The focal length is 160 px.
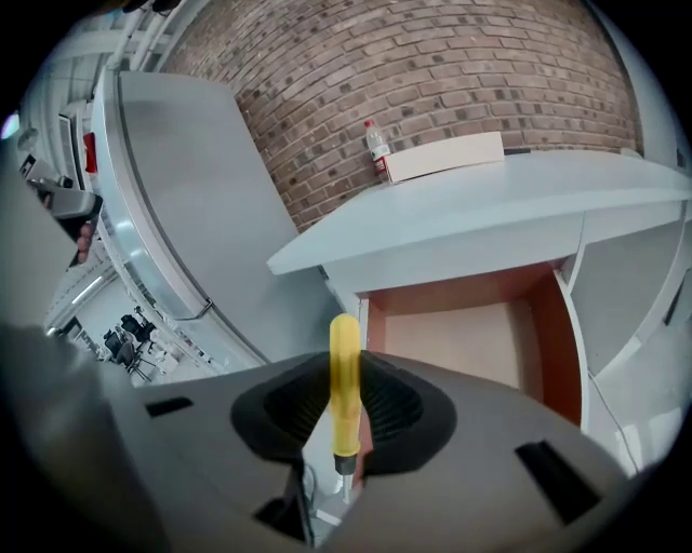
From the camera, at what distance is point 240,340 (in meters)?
0.41

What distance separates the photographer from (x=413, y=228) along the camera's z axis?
0.339ft

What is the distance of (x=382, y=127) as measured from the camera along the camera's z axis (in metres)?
0.48

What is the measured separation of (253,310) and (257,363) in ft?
0.55

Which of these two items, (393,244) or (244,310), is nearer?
(393,244)

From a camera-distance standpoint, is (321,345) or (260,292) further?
(321,345)

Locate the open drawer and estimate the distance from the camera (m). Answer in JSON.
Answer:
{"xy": [466, 339], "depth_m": 0.239}

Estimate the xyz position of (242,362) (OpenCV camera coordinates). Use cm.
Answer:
(-30.0, 25.5, 39.8)

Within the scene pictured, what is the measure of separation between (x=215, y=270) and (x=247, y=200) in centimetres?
28.4

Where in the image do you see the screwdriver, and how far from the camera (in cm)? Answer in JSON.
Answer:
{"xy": [344, 388], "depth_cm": 10.4}

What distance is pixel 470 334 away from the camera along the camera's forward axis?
23.9cm

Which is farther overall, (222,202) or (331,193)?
(331,193)

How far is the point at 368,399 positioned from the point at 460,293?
23.0 cm

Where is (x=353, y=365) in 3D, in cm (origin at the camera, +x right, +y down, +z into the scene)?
(0.5, 6.4, 10.7)

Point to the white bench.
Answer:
(487, 205)

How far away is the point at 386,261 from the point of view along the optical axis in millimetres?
176

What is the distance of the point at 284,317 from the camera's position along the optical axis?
1.938ft

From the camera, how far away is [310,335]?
2.293 ft

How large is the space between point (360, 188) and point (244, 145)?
519mm

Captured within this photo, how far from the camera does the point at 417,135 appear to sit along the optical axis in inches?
18.24
